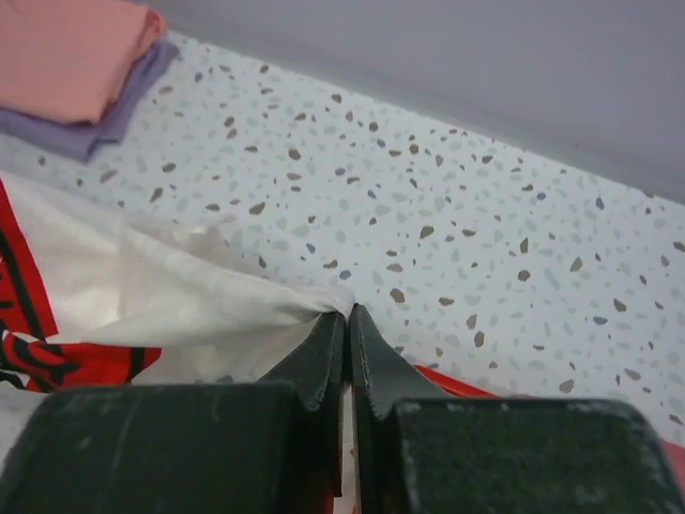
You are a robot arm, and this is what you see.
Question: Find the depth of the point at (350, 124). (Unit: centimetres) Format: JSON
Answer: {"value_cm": 63.5}

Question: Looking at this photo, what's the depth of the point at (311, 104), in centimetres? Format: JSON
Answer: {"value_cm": 64.5}

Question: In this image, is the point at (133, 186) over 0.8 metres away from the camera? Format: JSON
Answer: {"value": false}

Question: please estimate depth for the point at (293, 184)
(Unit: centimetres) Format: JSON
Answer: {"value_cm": 58.4}

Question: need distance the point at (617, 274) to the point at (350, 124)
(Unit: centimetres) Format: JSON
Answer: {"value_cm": 43.3}

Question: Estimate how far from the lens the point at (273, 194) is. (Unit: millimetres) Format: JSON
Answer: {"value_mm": 575}

